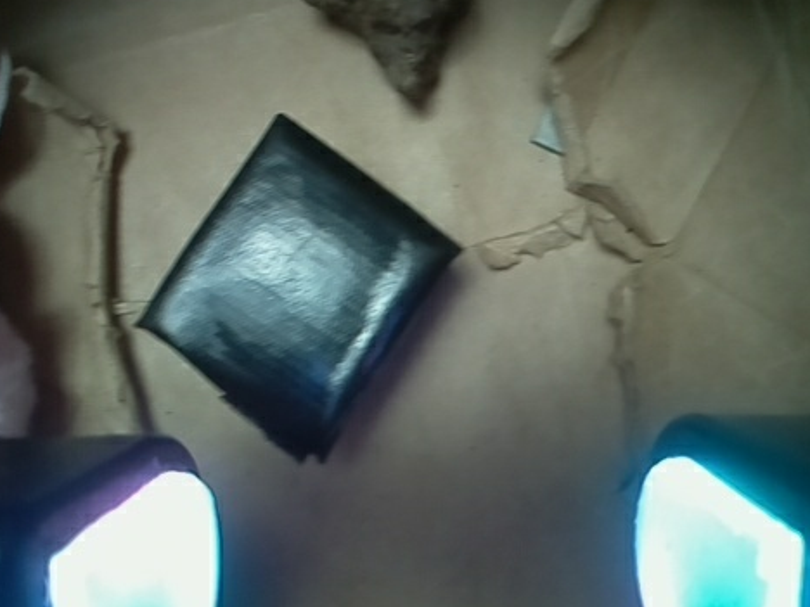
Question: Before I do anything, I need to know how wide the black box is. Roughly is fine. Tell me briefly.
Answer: Probably around 4 cm.

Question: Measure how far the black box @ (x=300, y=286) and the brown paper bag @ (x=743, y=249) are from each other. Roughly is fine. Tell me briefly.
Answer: I'd say 9 cm.

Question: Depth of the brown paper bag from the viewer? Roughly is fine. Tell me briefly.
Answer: I'd say 12 cm.

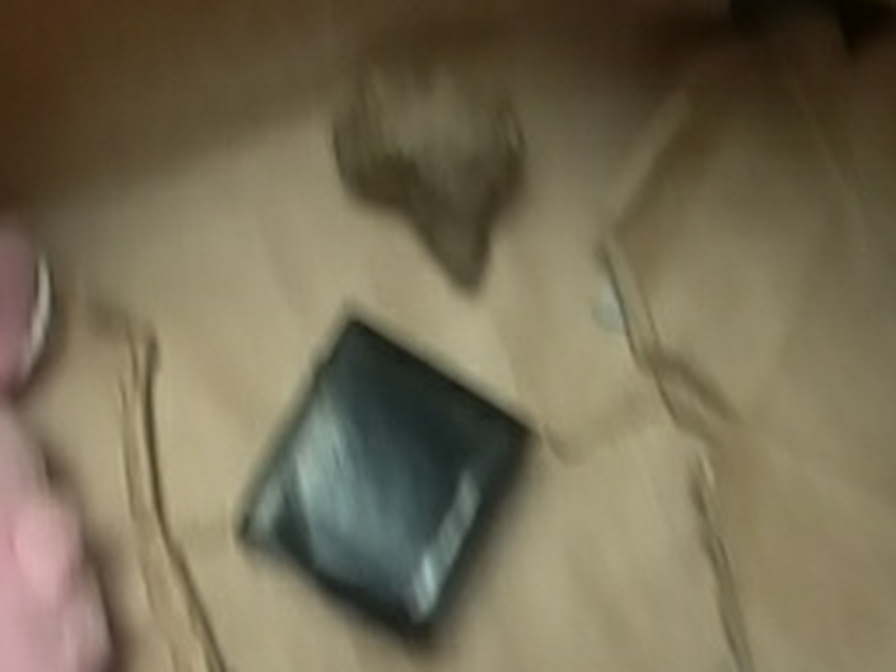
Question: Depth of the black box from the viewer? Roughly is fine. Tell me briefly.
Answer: I'd say 21 cm.

